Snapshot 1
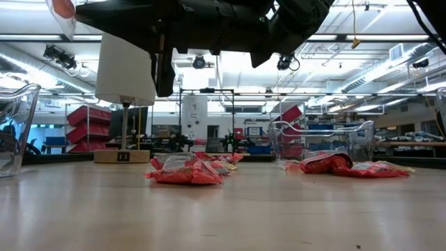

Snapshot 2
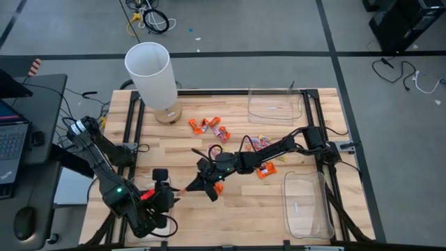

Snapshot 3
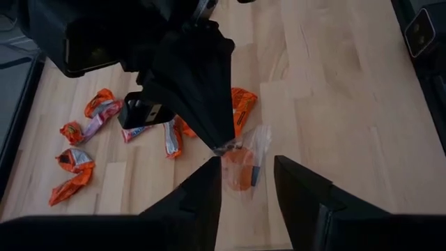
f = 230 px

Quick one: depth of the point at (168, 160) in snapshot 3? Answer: 35.3 centimetres
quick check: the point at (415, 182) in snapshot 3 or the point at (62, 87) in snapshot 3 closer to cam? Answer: the point at (415, 182) in snapshot 3
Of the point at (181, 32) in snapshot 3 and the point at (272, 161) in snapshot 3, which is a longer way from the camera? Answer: the point at (272, 161) in snapshot 3
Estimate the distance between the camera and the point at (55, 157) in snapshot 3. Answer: 43.5 centimetres
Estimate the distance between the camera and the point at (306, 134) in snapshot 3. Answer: 29.8 centimetres
